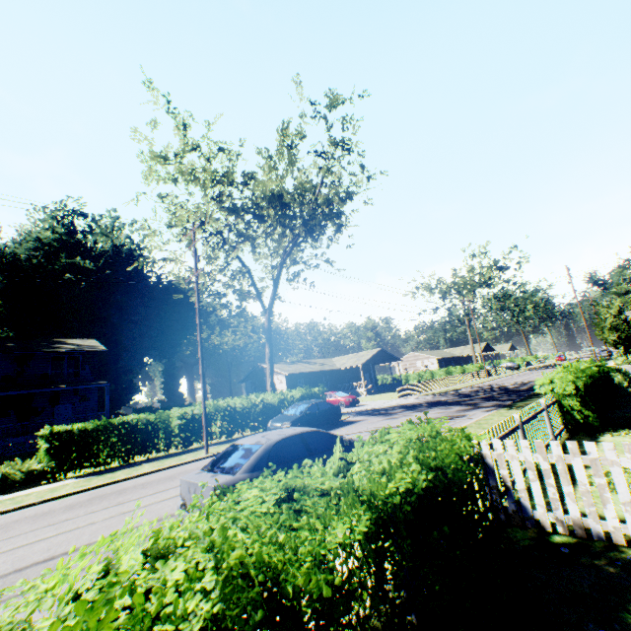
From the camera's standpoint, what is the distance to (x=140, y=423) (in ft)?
54.0

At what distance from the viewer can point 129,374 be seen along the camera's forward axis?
46.5 metres

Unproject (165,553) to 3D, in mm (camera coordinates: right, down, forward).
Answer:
(-880, 1393, 1846)

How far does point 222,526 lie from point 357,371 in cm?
5221

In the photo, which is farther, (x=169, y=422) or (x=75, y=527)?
(x=169, y=422)

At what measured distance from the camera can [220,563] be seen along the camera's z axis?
167 cm

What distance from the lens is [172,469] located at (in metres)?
12.8

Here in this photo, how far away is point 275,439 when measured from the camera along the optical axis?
648 centimetres

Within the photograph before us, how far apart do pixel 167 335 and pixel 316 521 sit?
205ft

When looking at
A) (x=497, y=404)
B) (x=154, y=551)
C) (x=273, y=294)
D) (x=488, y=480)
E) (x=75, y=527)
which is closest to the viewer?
(x=154, y=551)

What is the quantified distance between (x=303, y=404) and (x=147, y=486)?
29.8 ft

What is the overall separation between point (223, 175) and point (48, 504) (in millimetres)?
18587

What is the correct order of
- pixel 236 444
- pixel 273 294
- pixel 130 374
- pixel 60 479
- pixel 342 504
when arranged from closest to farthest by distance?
1. pixel 342 504
2. pixel 236 444
3. pixel 60 479
4. pixel 273 294
5. pixel 130 374

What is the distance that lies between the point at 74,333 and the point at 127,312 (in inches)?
485

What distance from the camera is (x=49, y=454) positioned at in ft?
43.9

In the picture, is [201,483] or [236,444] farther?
[236,444]

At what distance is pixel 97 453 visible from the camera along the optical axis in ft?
47.4

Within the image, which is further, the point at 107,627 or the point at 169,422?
the point at 169,422

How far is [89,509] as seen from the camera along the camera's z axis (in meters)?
8.94

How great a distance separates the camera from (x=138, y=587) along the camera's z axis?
1.50 metres

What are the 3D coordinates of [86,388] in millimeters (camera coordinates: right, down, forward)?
(-21979, 7043, 30250)

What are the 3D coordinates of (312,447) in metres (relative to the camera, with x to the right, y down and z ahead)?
(-0.08, 2.86, 6.86)

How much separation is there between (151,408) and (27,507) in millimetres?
48899
